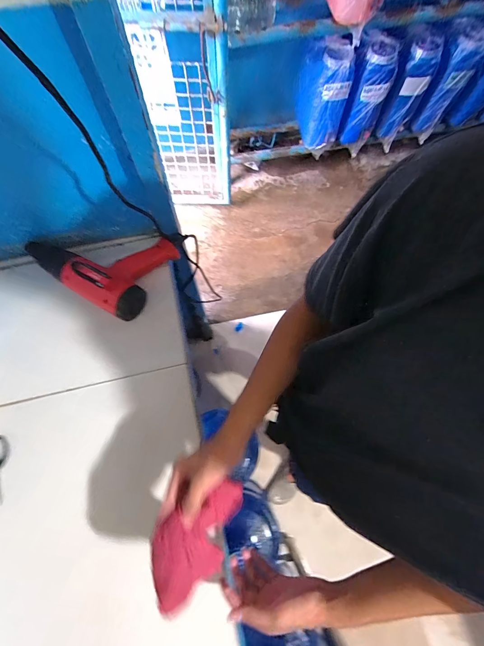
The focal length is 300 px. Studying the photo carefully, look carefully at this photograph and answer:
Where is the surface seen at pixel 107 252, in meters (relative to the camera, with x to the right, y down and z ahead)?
(-0.290, -0.152, 0.651)

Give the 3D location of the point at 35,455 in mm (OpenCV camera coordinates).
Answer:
(-368, 236, 537)

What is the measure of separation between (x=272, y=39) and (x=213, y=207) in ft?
2.436

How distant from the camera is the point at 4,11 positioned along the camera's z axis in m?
0.309

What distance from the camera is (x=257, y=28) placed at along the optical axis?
1.101 metres

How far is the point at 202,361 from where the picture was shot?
1.378m

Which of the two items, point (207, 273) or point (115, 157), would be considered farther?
point (207, 273)

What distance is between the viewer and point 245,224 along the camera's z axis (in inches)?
66.55

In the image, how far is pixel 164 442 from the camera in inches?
21.12

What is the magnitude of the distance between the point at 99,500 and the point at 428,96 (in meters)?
1.936

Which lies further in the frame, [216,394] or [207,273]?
[207,273]

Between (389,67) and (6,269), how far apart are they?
61.12 inches

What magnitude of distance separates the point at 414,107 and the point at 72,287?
67.66 inches

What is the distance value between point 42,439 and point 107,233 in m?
0.419

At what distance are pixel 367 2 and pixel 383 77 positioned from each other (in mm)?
307

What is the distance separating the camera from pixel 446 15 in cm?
111.8

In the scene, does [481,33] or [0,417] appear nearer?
[0,417]

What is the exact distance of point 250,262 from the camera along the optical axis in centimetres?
161.2

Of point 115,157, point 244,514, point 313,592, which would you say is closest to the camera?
point 313,592

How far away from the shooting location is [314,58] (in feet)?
4.273

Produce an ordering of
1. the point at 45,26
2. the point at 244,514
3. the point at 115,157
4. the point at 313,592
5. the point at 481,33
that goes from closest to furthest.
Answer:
the point at 45,26
the point at 313,592
the point at 115,157
the point at 244,514
the point at 481,33

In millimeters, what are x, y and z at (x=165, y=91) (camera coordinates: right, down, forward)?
(-290, -871, 1137)

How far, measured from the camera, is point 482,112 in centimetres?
146.6
